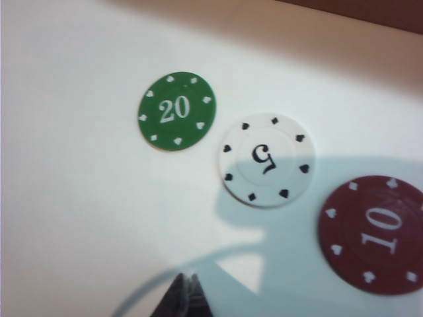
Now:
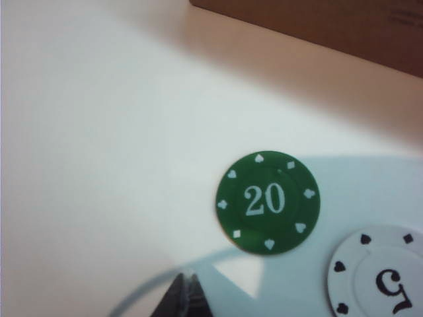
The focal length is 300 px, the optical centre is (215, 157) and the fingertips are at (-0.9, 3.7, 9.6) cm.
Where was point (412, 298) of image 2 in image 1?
[276, 162]
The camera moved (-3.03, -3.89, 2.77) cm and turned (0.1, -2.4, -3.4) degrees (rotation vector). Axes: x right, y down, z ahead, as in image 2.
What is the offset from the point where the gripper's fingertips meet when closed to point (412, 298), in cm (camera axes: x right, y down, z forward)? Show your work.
Same point in image 1: (276, 162)
Lens distortion: small
With the camera's turn undone = (276, 162) rotated by (-0.1, 2.4, 3.4) degrees = (289, 167)
Shift in y = 167 - 298 = -131 px
Pixels from centre = 167 - 157 = 10 px
Depth = (focal length · move down - pixels from centre · move ahead) / shift = (300 · (-3.89) - 10 · 2.77) / (-131) = (-1167 - 27.7) / (-131) = -1194.7 / (-131) = 9.1 cm
Right of the camera = (x - centre x) · depth / focal length = (412 - 215) · 9.1 / 300 = 6.0 cm
Down from the camera = (y - centre y) · depth / focal length = (298 - 157) · 9.1 / 300 = 4.3 cm
Offset = (right, down, depth) - fingertips = (6.0, 4.3, 9.1) - (-0.9, 3.7, 9.6) = (6.9, 0.6, -0.5) cm
Between the fingers? no
